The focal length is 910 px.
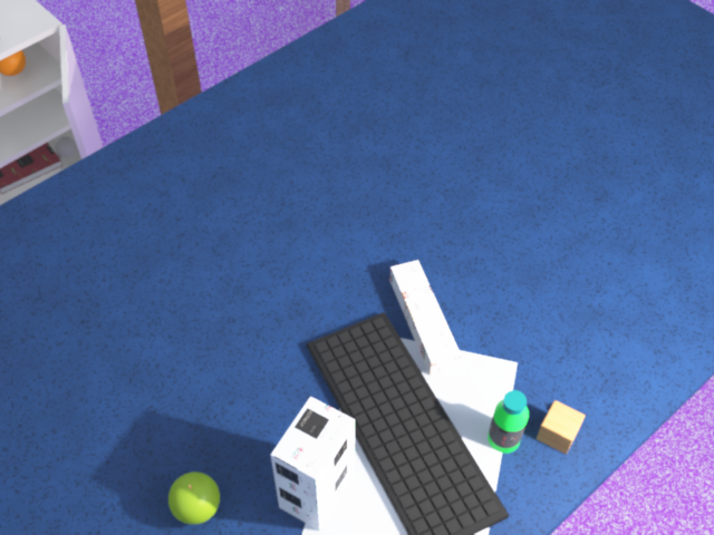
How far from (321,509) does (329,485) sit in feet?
0.133

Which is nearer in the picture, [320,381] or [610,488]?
[320,381]

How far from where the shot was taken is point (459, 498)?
120.3cm

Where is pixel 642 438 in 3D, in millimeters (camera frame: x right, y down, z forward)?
(399, 240, 1274)

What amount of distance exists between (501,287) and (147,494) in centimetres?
61.7

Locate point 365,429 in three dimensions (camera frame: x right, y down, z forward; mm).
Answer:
(12, 226, 1259)

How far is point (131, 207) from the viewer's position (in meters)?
1.525

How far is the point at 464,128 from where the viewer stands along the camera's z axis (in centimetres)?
164.1

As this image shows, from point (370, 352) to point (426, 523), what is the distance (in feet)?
0.876

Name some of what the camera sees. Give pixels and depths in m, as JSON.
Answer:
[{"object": "bottle", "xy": [508, 422], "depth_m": 1.194}, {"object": "keyboard", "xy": [405, 431], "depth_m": 1.258}, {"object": "box", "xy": [424, 318], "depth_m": 1.347}]

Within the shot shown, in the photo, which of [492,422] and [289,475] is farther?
[492,422]

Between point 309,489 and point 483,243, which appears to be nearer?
point 309,489

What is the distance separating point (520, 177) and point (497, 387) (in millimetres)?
421

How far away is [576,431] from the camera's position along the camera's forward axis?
1.231 metres

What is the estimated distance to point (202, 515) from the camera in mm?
1160

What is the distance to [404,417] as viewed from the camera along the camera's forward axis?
50.04 inches

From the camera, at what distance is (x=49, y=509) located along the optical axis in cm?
120.6

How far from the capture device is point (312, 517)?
1.164 m
